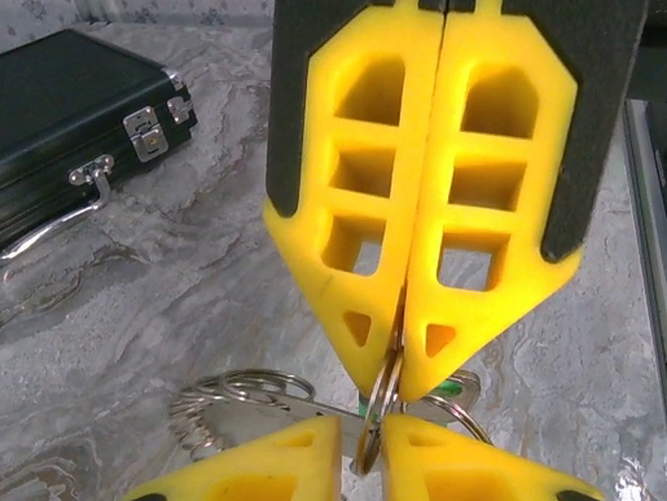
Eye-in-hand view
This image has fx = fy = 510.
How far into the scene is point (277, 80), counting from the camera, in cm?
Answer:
8.0 centimeters
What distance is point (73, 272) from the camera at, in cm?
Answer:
36.4 centimeters
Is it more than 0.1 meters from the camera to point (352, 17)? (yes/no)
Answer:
No
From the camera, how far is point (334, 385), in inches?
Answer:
11.0 inches
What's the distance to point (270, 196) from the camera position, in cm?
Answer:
8.4 centimeters
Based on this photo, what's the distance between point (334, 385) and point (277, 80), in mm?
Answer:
223 millimeters
